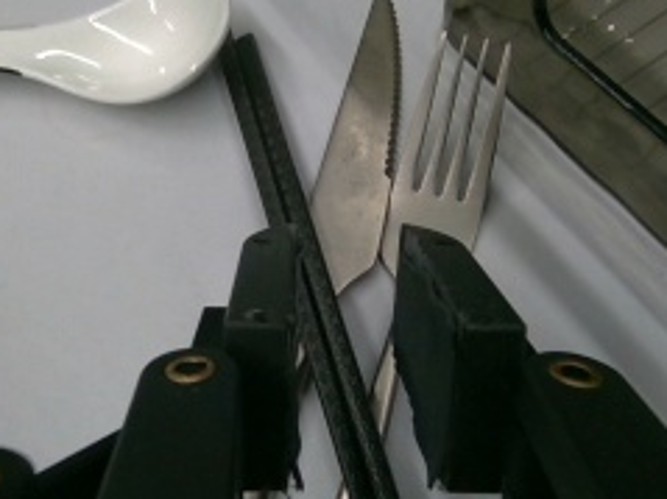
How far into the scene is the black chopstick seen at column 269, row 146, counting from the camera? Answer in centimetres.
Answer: 16.5
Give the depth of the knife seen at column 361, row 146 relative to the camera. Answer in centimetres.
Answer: 16.7
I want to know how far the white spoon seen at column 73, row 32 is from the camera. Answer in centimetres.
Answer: 17.8
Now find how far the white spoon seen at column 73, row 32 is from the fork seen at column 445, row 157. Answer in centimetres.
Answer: 11.8
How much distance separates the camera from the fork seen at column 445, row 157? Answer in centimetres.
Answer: 16.5
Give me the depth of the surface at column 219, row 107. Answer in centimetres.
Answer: 17.8
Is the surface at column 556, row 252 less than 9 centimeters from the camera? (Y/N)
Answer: N
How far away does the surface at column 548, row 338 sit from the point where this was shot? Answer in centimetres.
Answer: 14.7
